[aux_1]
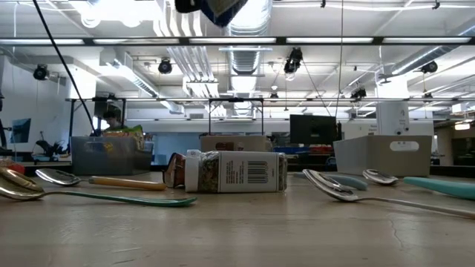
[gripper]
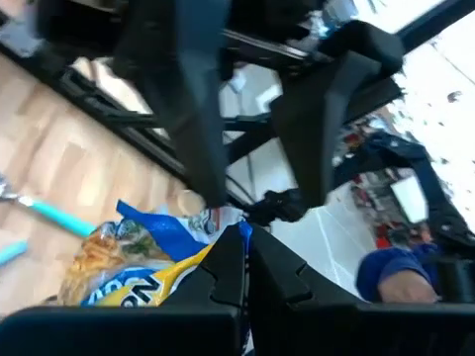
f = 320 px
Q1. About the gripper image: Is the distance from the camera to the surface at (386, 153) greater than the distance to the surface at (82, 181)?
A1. yes

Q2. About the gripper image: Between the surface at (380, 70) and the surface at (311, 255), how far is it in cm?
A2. 334.1 cm

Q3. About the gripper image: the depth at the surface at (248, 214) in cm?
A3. 89.0 cm

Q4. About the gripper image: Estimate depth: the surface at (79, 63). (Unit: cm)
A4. 59.8 cm

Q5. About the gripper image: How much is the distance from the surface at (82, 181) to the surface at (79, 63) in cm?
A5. 25.5 cm

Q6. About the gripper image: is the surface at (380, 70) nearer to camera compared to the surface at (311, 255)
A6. yes

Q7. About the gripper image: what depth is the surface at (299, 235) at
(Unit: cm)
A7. 335.5 cm

